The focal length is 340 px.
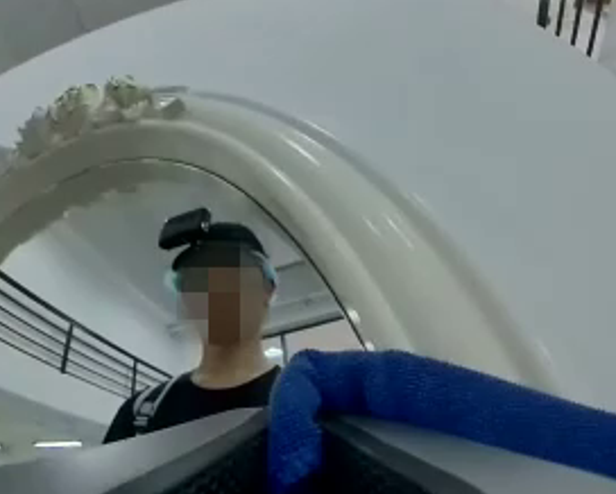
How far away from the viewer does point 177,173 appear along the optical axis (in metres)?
0.250

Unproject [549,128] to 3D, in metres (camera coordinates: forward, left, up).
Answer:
(0.178, -0.147, 0.071)

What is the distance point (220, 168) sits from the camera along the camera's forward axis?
208 millimetres

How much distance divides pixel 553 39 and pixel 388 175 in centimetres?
29.7

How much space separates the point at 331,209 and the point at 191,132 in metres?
0.127

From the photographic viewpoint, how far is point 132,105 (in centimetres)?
24.9

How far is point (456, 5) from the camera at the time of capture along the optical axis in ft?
1.152

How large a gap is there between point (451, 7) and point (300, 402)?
0.453m

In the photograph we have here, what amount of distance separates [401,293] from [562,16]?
3.247 metres

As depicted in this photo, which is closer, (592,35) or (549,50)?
(549,50)

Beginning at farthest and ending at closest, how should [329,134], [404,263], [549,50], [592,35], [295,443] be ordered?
1. [592,35]
2. [549,50]
3. [329,134]
4. [404,263]
5. [295,443]

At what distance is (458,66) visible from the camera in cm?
24.0

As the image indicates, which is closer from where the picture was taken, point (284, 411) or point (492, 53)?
point (284, 411)

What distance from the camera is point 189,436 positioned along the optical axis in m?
0.079

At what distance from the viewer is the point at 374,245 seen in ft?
0.407

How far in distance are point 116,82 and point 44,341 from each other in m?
4.910

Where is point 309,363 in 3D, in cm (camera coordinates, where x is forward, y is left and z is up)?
(10.7, 0.0, -3.8)

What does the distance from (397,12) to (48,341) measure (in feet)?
16.754

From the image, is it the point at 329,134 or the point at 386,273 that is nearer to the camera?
the point at 386,273

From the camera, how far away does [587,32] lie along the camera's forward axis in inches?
73.53

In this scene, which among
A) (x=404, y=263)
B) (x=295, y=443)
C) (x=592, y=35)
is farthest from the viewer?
(x=592, y=35)

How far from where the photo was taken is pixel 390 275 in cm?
11.6

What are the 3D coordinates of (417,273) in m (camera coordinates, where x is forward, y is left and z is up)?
(0.114, -0.037, -0.009)
